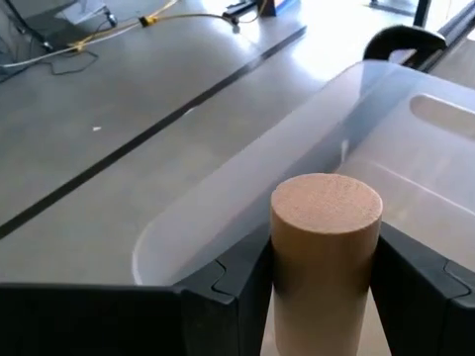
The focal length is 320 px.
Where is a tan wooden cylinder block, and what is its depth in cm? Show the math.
Pixel: (326, 218)
Endpoints: (275, 265), (370, 265)
Apparent size = 370 - 275 = 95 px
Real size: about 2.6 cm
Depth = focal length * real size / apparent size = 320 * 2.6 / 95 = 8.8 cm
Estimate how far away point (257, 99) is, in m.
1.751
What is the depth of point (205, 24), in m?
2.417
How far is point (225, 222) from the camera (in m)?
0.170
